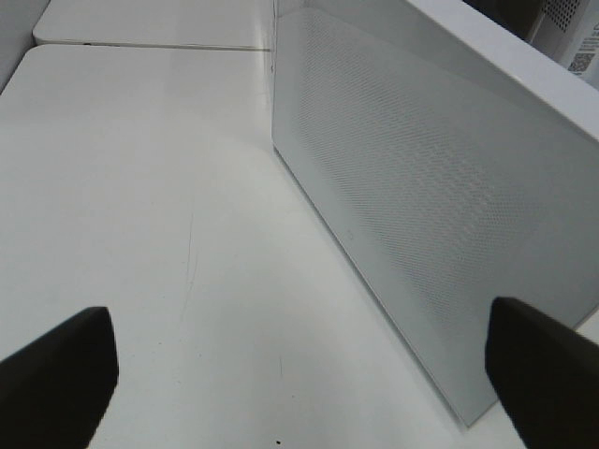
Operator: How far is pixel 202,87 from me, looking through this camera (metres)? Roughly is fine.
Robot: Close to 0.64 meters.
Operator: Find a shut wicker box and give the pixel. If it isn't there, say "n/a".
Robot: n/a
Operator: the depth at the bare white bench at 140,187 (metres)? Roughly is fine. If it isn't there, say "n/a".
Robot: 0.51 meters or so.
